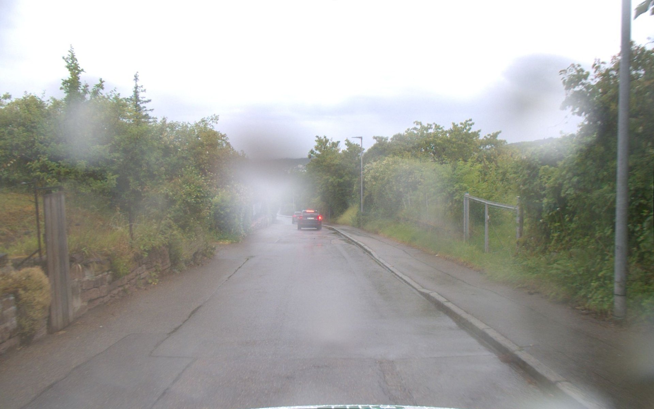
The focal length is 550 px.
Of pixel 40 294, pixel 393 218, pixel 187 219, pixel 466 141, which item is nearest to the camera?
pixel 40 294

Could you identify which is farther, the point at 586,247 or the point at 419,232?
the point at 419,232

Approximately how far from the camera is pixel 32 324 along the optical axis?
5.88 metres

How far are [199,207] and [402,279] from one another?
5.24 metres

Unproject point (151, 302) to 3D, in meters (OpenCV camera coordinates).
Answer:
(-2.90, 1.55, 8.81)

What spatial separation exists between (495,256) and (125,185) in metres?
10.0

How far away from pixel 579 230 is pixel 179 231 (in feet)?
27.8

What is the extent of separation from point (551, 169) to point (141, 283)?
7.64m

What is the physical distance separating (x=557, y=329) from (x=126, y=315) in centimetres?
578

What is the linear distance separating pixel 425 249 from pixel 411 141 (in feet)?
68.4

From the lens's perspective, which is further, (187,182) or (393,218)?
(393,218)

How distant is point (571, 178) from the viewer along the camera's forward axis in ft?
28.9

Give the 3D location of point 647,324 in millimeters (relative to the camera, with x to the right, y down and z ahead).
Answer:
(3567, 1326, 6223)

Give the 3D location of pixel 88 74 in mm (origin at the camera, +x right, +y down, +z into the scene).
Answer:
(-5787, -2875, 13058)

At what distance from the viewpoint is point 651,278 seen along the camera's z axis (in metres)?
7.22

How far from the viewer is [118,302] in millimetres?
8781

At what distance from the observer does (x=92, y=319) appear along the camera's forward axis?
7.49 metres

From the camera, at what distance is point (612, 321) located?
21.8ft

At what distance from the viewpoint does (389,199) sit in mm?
30086

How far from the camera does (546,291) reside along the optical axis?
8.80 metres

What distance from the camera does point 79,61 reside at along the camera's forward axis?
12941 mm

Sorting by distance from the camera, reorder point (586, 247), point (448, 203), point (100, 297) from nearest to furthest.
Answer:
point (100, 297)
point (586, 247)
point (448, 203)

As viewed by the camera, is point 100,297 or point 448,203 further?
point 448,203
